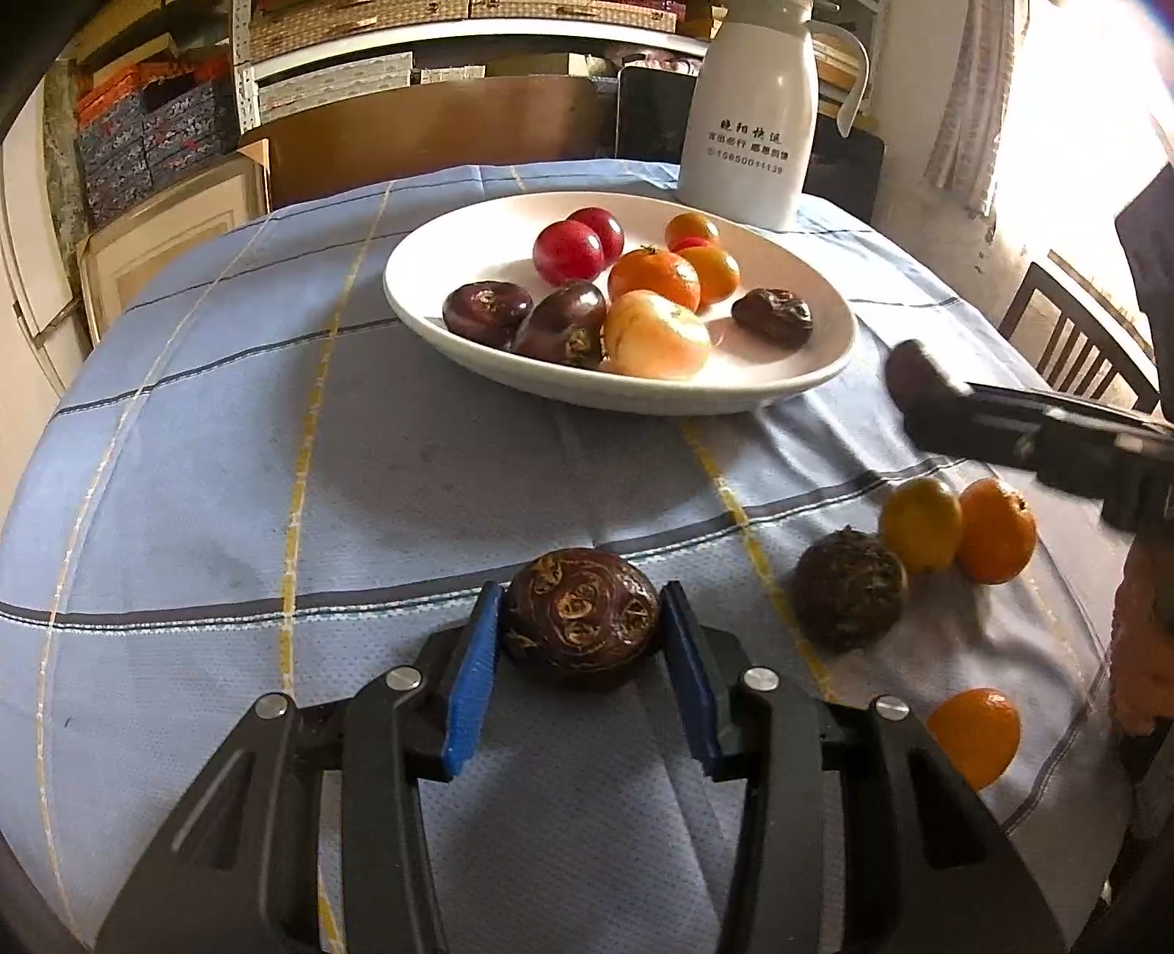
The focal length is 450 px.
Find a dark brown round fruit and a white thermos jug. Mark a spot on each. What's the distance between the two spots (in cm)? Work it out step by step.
Dark brown round fruit: at (580, 610), depth: about 10.4 cm
White thermos jug: at (752, 114), depth: about 30.2 cm
Difference across the image: about 42.0 cm
Depth difference = 30.2 - 10.4 = 19.8 cm
Straight-line distance = sqrt(difference across the image^2 + depth difference^2) = sqrt(42.0^2 + 19.8^2) = 46.4 cm
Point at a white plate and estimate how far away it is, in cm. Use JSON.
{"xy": [486, 240], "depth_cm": 26.3}
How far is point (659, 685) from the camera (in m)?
0.117
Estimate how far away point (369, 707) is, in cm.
6.6
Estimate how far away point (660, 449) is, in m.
0.175
